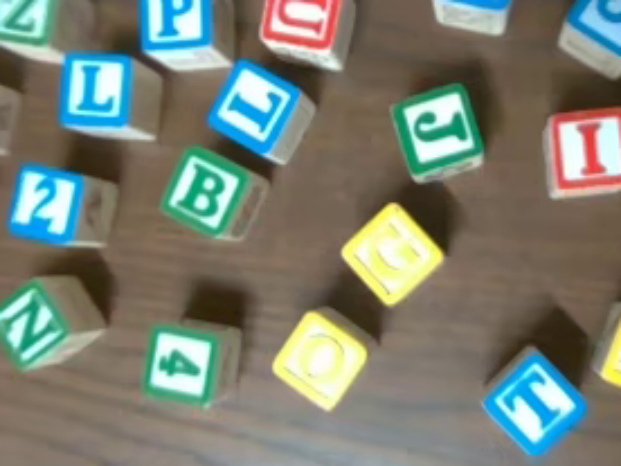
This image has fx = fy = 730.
Edge to edge, how wide is the yellow cube at (320, 361)?

Approx. 3.0 cm.

